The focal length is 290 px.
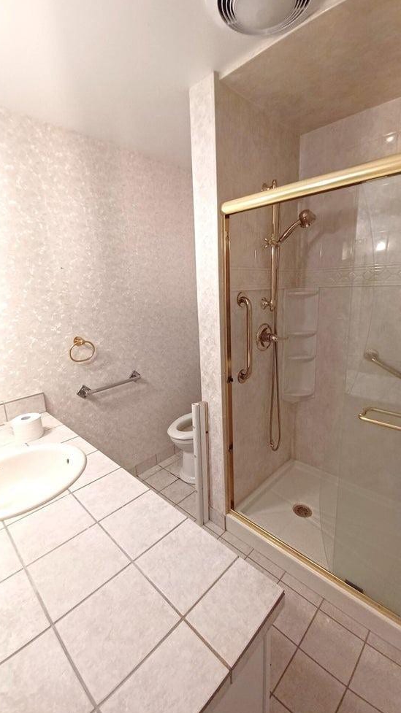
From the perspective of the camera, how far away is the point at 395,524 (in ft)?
4.31

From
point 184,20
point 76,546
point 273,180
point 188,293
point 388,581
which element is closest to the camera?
point 76,546

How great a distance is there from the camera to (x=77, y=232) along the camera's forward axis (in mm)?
1613

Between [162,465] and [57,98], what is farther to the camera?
[162,465]

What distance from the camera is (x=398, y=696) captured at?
0.98m

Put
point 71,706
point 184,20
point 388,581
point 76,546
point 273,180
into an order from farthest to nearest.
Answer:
1. point 273,180
2. point 388,581
3. point 184,20
4. point 76,546
5. point 71,706

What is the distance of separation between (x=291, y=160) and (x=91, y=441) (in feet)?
6.91

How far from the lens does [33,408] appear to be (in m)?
1.51

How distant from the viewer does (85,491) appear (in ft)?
2.96

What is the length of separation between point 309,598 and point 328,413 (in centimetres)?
103

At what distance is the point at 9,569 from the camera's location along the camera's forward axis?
0.67 metres

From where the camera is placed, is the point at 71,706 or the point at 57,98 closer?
the point at 71,706

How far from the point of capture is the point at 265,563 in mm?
1475

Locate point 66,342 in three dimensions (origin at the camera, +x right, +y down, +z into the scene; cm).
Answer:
(-75, -7, 163)

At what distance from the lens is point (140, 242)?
191cm

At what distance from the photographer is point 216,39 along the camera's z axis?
1.04m

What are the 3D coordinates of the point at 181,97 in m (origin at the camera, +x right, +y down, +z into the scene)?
(-0.09, -1.17, 1.34)

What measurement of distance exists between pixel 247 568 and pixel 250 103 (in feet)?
6.09

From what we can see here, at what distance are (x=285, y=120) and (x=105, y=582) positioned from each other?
2134 millimetres

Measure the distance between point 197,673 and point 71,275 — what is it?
165 cm

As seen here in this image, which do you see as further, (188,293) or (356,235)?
(188,293)

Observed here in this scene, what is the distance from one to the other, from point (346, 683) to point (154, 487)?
4.46ft

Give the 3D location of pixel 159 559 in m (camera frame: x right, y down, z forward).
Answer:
(-0.09, 0.47, 0.67)
